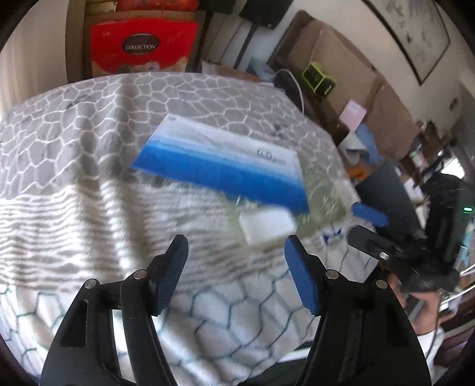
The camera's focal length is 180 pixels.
If you cut out the green gadget and the blue-and-white booklet and pasted them in a row keeping their left-to-right order, which would be leftmost, the blue-and-white booklet or the green gadget?
The blue-and-white booklet
Claim one: the small white block at pixel (267, 227) is bigger than the green gadget. Claim two: the green gadget is bigger than the small white block at pixel (267, 227). Which claim is true, claim two or claim one?
Claim two
Which side of centre would the green gadget appear on in a copy of this photo wrongly mirrored left-to-right twice, right or left?
Right
Would the gripper need to open less wide for the blue-and-white booklet than for the small white block at pixel (267, 227)?
No
If a portrait-mode effect kept the foreground crisp and blurred the background, which of the blue-and-white booklet or the green gadget would end up sharper?
The blue-and-white booklet
Assuming identical actual sizes, which would cover more pixels: the green gadget or the small white block at pixel (267, 227)?
The small white block
